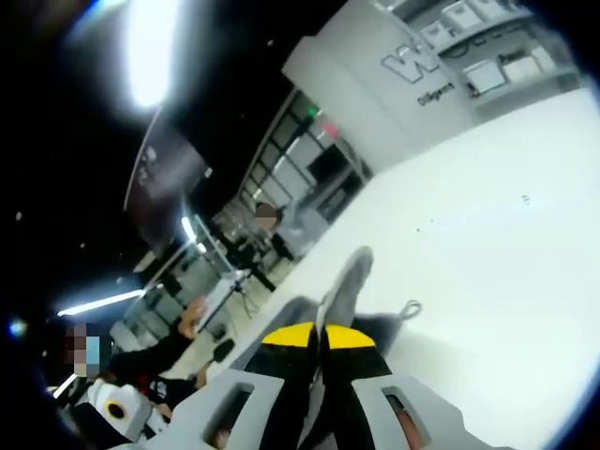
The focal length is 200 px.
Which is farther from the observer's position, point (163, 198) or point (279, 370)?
point (163, 198)

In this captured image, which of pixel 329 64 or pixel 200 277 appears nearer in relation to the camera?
pixel 329 64

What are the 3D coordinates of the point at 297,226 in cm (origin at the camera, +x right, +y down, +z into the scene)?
(-19.3, -8.9, 248.7)

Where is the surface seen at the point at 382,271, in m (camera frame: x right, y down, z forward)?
(0.130, 0.070, 0.351)

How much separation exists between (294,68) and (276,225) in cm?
234.4

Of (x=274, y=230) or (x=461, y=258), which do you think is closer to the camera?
(x=461, y=258)

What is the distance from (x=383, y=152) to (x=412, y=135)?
0.460 metres

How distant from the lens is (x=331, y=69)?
72.79 inches

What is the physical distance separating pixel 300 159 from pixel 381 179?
3398 millimetres

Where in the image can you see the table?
(488, 234)

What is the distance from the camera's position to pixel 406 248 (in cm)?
35.2

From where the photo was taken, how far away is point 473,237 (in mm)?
232

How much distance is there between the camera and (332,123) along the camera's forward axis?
2.396 m

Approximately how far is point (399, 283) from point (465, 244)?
0.125 m

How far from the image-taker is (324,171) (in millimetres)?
3303

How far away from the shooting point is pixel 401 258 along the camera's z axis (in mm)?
339

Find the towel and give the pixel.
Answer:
(349, 271)

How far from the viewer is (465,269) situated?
0.207 m

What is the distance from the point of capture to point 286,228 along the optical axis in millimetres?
2585
